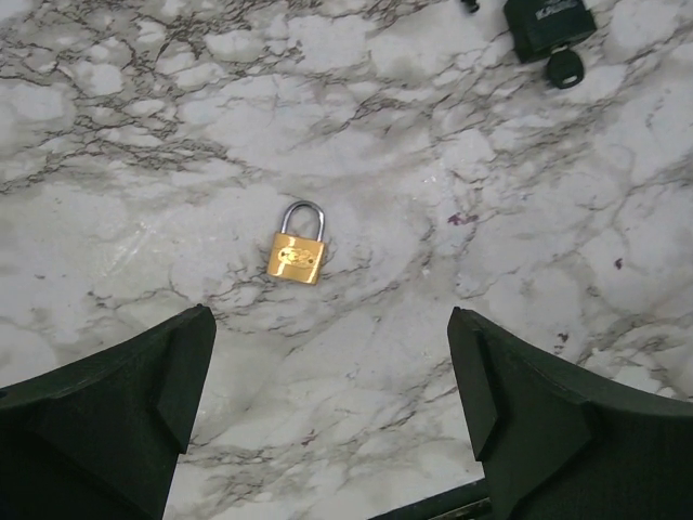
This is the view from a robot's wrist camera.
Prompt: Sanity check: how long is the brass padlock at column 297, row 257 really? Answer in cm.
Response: 5.9

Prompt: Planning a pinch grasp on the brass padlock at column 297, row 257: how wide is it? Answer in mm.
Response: 36

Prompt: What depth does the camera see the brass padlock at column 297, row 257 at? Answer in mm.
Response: 299

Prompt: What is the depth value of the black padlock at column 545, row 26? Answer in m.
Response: 0.311

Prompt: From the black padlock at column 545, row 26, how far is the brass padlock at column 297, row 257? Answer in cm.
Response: 25.0

